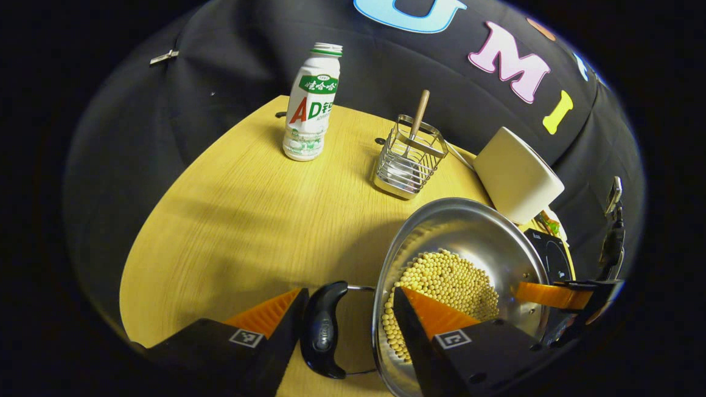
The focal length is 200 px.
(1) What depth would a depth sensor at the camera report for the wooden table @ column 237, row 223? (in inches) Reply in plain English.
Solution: The wooden table @ column 237, row 223 sits about 7 inches away.
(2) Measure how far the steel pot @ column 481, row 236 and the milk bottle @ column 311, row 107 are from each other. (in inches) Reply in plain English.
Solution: My estimate is 12 inches.
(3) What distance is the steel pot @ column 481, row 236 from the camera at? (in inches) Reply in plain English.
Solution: Maybe 9 inches.
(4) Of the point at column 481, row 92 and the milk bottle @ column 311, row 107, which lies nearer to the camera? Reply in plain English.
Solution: The milk bottle @ column 311, row 107 is closer.
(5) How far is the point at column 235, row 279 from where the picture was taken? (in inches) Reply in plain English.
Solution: I'd estimate 5 inches.
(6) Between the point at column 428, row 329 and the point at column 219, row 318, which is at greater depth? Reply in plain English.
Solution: I think the point at column 219, row 318.
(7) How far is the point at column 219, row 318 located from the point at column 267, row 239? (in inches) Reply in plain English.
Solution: Straight line: 4 inches.
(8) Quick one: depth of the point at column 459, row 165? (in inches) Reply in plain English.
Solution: Depth: 18 inches.
